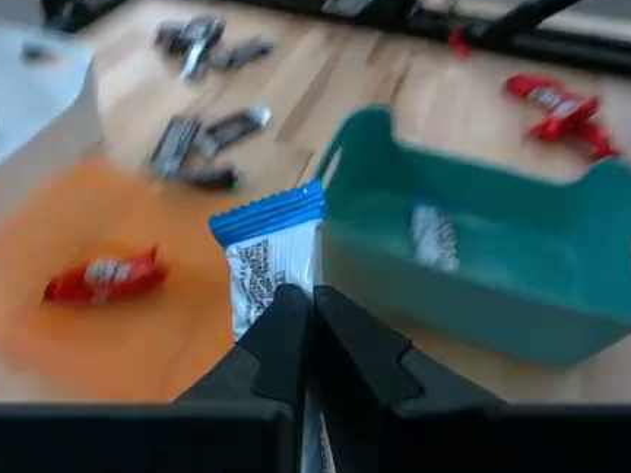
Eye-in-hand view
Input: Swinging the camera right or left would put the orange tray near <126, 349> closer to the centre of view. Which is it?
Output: left
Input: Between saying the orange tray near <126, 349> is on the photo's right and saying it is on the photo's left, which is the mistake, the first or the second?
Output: the first
